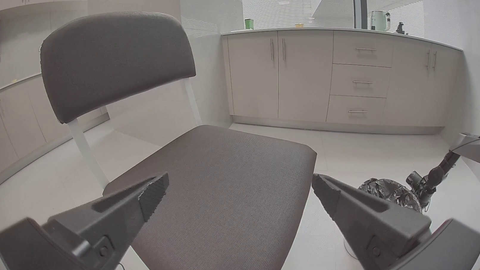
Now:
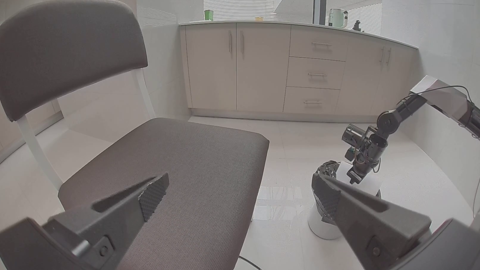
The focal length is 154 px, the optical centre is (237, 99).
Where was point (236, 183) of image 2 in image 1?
[284, 195]
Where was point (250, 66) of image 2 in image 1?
[292, 74]
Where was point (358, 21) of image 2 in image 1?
[401, 23]
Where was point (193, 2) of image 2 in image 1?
[233, 12]
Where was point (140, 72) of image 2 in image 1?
[188, 81]
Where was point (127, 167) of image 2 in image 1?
[175, 172]
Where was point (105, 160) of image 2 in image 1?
[153, 163]
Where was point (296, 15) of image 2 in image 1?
[337, 19]
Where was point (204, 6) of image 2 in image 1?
[244, 15]
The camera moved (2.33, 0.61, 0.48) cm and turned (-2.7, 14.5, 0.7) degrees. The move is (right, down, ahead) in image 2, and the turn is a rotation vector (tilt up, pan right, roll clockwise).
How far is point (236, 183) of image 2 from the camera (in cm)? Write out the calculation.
Same point in image 1: (284, 195)
Lens distortion: too large to triangulate
Depth by eye ≈ 24.5 cm
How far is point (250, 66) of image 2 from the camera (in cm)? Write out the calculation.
Same point in image 1: (292, 74)
Lens distortion: small
Without the rotation = (292, 74) rotated by (2.7, -14.5, -0.7) degrees = (251, 68)
Shift in y = 68 − 66 = 2 px, too small to triangulate
Depth by eye ≈ 108.4 cm
